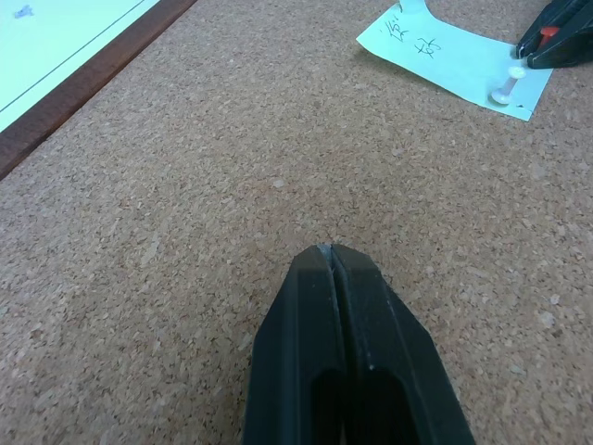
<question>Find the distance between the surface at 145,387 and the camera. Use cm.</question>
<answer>8.9 centimeters</answer>
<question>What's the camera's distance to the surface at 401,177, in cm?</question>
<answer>12.2 centimeters</answer>
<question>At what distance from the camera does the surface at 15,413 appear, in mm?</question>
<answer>87 millimeters</answer>
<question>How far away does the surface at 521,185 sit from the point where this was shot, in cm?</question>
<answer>11.8 centimeters</answer>
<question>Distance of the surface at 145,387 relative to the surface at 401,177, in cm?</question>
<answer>9.7 centimeters</answer>
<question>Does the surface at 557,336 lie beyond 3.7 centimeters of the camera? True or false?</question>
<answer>true</answer>
